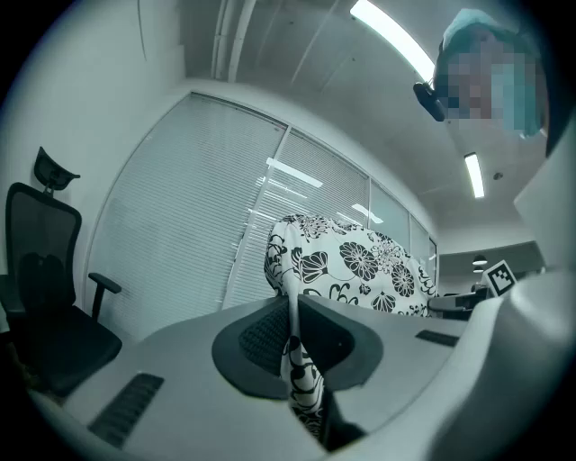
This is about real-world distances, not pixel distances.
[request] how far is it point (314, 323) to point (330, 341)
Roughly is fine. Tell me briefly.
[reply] Looks like 15 millimeters.
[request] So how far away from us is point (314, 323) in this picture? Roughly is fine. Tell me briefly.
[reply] Point (314, 323) sits about 73 millimeters away.
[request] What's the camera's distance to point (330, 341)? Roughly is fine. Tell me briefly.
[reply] 60 millimeters.
